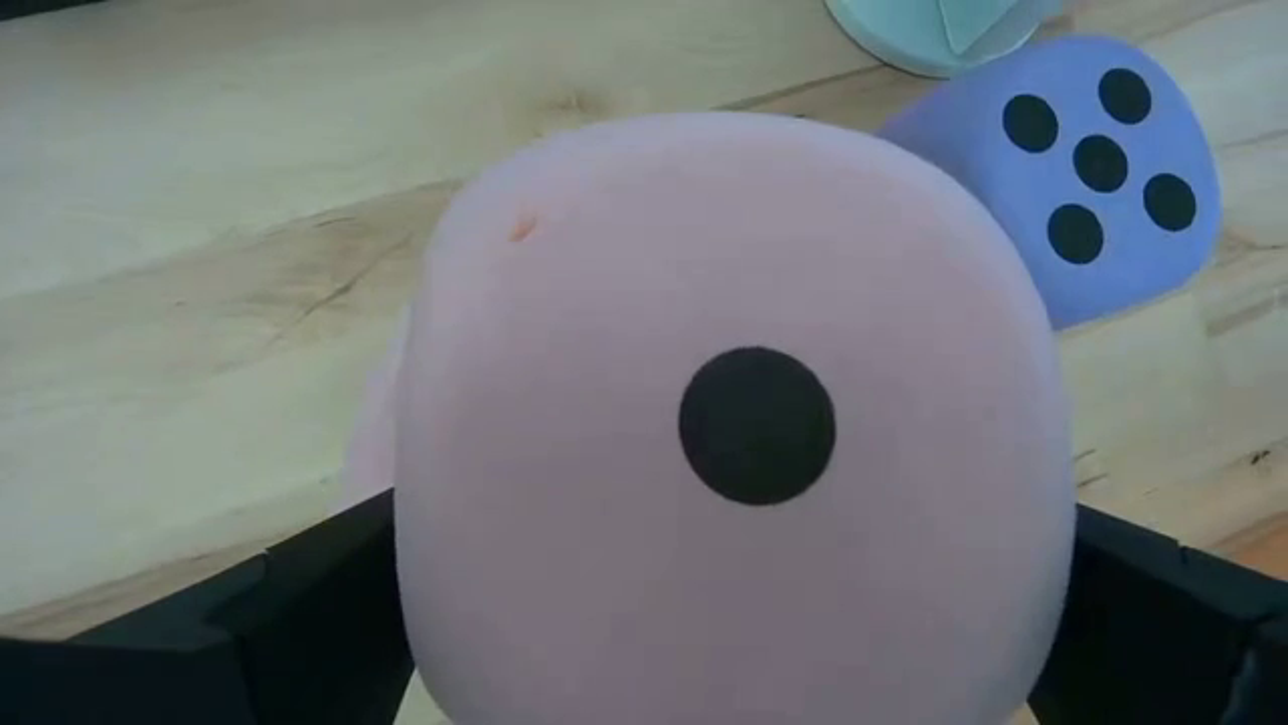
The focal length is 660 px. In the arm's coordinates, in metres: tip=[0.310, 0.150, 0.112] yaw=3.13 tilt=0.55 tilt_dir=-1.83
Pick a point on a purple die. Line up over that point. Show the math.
Purple die: pixel (1061, 131)
Where the gripper would land: (708, 482)
Gap right in the picture ≈ 0.110 m
Gap up in the picture ≈ 0.095 m
Picture right, in the arm's axes = (cos(yaw), sin(yaw)) = (cos(3.13), sin(3.13)) = (-1.000, 0.012)
Picture up, in the arm's axes = (-sin(yaw), cos(yaw)) = (-0.012, -1.000)
Move = gap right × picture right + gap up × picture up = 0.110 × (-1.000, 0.012) + 0.095 × (-0.012, -1.000) = (-0.111, -0.094) m
New position = tip + move = (0.310, 0.150) + (-0.111, -0.094) = (0.199, 0.056) m
Distance to move = √((-0.111)² + (-0.094)²) = 0.145 m
Lined up to begin with (within 0.02 m)? 0.145 ≥ 0.02, so no
